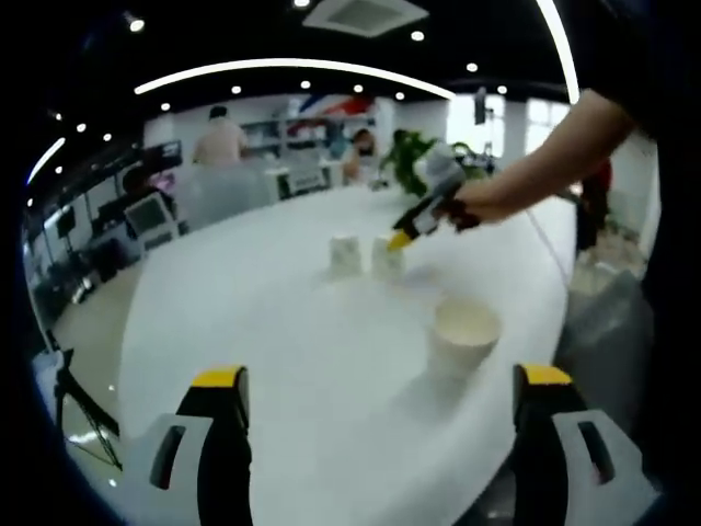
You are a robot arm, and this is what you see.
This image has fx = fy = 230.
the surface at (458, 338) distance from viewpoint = 0.190 metres
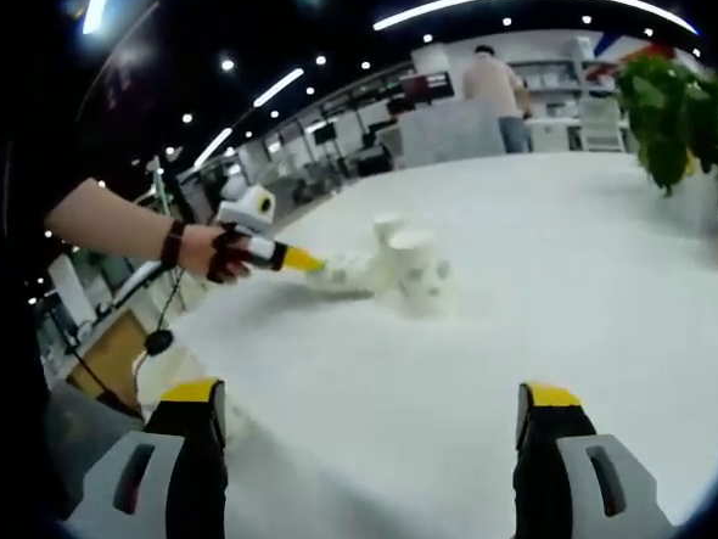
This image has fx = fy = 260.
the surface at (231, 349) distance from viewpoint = 0.337 metres
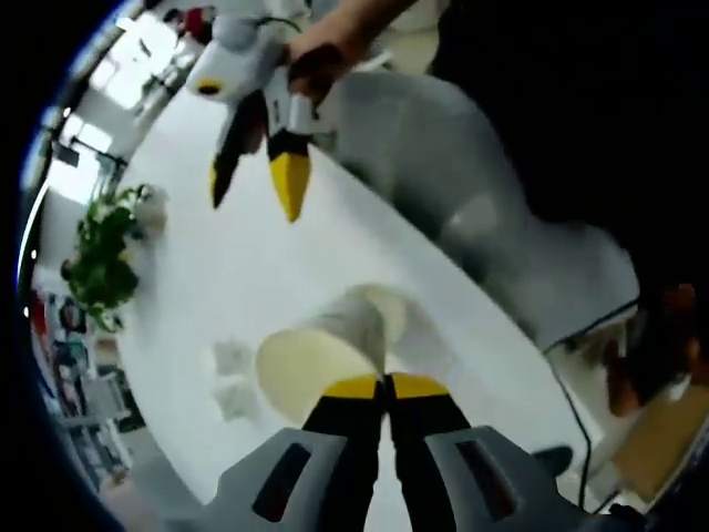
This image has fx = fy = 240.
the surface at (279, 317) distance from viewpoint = 0.340 metres
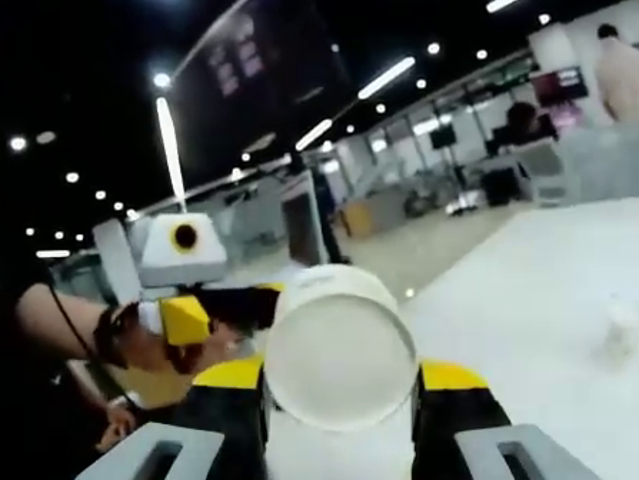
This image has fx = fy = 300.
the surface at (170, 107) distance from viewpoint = 0.821 metres
